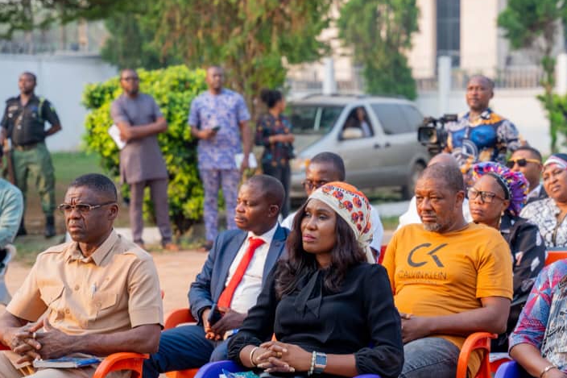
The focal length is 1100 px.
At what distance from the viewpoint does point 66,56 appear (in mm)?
33260

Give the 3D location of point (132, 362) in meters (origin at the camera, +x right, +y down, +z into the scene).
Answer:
(-0.65, 0.75, 4.78)

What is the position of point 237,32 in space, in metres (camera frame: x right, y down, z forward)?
(-0.63, -2.17, 15.41)

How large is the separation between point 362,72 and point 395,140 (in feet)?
55.6

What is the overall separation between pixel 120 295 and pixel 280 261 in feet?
2.40

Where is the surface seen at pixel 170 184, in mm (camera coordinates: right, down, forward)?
(-1364, -47, 13365)

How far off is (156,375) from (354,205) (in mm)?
1476

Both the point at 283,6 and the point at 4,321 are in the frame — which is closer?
the point at 4,321

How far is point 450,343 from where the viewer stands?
505 cm

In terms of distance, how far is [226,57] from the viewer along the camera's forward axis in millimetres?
15453

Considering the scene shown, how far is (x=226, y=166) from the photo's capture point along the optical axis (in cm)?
1266

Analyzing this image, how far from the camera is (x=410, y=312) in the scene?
5.23 metres

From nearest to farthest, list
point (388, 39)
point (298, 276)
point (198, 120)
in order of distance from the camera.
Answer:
point (298, 276)
point (198, 120)
point (388, 39)

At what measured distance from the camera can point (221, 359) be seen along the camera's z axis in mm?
5161

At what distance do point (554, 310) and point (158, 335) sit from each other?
1718 millimetres

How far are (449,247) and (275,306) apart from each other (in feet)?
3.28

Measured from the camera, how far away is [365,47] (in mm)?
32908

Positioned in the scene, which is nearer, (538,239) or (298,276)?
(298,276)

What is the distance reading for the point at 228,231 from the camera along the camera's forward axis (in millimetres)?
5849

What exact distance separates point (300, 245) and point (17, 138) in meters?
9.23

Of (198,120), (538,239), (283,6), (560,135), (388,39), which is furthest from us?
(388,39)

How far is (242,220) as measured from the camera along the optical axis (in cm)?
557

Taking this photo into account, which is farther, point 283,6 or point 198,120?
point 283,6
